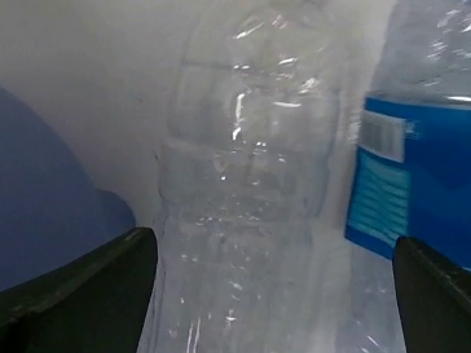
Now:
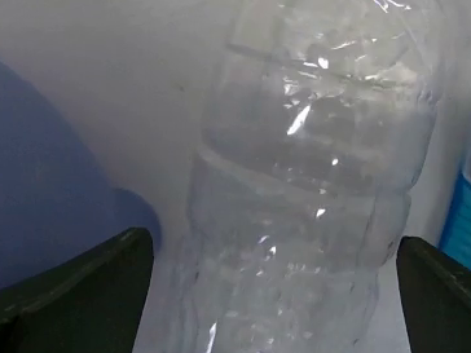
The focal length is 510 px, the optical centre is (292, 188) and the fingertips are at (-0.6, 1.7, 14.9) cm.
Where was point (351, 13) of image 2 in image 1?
[272, 34]
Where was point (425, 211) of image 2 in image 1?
[339, 177]
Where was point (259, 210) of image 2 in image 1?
[219, 184]
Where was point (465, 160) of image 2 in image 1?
[359, 133]
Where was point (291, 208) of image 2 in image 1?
[244, 181]
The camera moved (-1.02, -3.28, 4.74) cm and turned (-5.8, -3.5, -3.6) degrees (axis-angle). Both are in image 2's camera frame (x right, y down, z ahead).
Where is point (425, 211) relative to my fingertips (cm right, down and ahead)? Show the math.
Match in image 1: (339, 177)
Lens distortion: small
Without the rotation = (339, 177) rotated by (5.8, 3.5, 3.6) degrees = (373, 129)
Parallax in y = 129 − 211 = -82 px
Pixels from centre = 129 − 188 = -59 px
Depth = (focal length × move down − pixels from centre × move ahead) / parallax = (510 × (-3.28) − (-59) × 4.74) / (-82) = (-1672.8 − (-279.66)) / (-82) = -1393.14 / (-82) = 17.0 cm
Right of the camera = (x − centre x) × depth / focal length = (425 − 292) × 17.0 / 510 = 4.4 cm
Down from the camera = (y − centre y) × depth / focal length = (211 − 188) × 17.0 / 510 = 0.8 cm
Offset = (right, down, depth) − fingertips = (4.4, 0.8, 17.0) − (-0.6, 1.7, 14.9) = (5.0, -0.9, 2.1) cm
Between the fingers? no
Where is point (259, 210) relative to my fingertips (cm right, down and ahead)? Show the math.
Match in image 1: (219, 184)
Lens distortion: small
Without the rotation = (219, 184) rotated by (5.8, 3.5, 3.6) degrees = (252, 129)
Parallax in y = 129 − 210 = -81 px
Pixels from centre = 129 − 188 = -59 px
Depth = (focal length × move down − pixels from centre × move ahead) / parallax = (510 × (-3.28) − (-59) × 4.74) / (-81) = (-1672.8 − (-279.66)) / (-81) = -1393.14 / (-81) = 17.2 cm
Right of the camera = (x − centre x) × depth / focal length = (259 − 292) × 17.2 / 510 = -1.1 cm
Down from the camera = (y − centre y) × depth / focal length = (210 − 188) × 17.2 / 510 = 0.7 cm
Offset = (right, down, depth) − fingertips = (-1.1, 0.7, 17.2) − (-0.6, 1.7, 14.9) = (-0.5, -1.0, 2.3) cm
Between the fingers? no
